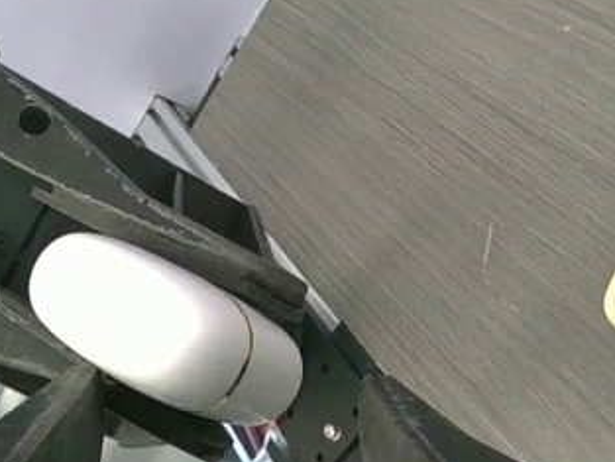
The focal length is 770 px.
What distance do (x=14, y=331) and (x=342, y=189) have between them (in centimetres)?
37.8

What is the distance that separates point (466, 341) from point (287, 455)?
146 mm

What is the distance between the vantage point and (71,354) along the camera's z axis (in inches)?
6.26

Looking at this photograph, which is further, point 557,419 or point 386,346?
point 386,346

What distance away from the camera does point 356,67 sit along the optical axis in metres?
0.55

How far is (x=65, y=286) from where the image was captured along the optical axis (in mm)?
148

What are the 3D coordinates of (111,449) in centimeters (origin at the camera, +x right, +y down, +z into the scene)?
(-17.0, 18.9, 64.2)

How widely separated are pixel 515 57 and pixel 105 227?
348 mm

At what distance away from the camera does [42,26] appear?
2.100 feet

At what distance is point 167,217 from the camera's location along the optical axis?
0.16 metres

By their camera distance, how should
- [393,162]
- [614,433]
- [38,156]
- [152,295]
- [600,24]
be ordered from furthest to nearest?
[393,162] > [600,24] > [614,433] > [38,156] > [152,295]

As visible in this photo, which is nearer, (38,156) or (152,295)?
(152,295)

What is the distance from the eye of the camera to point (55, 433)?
4.16 inches

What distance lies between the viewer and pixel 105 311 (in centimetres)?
14.4

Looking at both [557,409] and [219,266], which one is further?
[557,409]

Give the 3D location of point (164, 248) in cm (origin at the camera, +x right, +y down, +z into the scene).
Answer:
(-3.0, 0.4, 16.0)

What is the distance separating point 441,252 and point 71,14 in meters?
0.39

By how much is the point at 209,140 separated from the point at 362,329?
247mm

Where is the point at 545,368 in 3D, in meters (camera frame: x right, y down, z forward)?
(0.120, 0.071, 0.397)

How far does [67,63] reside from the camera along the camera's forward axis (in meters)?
0.67

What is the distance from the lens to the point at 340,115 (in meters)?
0.55

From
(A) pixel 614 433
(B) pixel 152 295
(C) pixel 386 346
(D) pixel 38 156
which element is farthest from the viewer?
(C) pixel 386 346
